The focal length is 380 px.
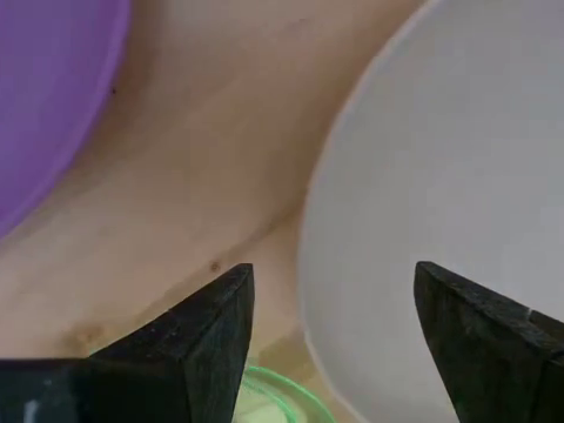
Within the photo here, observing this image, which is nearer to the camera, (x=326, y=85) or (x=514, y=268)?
(x=326, y=85)

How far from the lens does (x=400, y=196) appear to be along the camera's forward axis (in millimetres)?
149

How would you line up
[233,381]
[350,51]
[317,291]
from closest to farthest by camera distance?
[233,381] < [350,51] < [317,291]

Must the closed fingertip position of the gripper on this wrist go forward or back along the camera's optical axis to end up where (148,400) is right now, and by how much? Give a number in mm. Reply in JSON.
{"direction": "back", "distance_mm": 58}

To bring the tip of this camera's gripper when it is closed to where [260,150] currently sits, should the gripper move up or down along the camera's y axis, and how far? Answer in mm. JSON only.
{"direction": "up", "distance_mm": 41}

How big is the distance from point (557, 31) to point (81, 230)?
0.183 meters

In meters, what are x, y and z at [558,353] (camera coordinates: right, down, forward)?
(0.043, 0.022, 0.056)

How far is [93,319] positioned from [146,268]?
2.8cm

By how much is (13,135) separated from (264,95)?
0.071 meters

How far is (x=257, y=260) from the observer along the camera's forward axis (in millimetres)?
146

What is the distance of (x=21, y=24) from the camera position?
3.76 inches

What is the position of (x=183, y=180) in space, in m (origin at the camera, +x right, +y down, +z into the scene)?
(-0.033, -0.010, 0.130)

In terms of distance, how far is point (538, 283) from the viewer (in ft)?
0.581

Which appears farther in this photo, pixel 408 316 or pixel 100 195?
pixel 408 316

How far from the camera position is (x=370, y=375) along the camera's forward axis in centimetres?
17.8

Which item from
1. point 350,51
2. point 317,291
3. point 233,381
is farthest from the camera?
point 317,291

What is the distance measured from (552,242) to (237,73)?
0.159 meters

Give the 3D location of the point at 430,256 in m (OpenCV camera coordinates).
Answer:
(0.064, 0.020, 0.161)

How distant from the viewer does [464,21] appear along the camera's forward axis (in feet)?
0.417

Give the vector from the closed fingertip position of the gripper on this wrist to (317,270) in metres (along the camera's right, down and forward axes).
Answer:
(-0.001, 0.004, 0.045)

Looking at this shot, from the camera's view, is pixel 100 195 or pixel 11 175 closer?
pixel 11 175

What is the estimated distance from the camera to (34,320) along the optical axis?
0.452 feet

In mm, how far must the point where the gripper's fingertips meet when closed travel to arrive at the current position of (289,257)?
42

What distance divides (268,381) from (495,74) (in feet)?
0.510

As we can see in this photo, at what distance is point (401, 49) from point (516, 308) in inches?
3.66

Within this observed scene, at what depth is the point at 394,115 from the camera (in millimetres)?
136

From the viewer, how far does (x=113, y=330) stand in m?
0.145
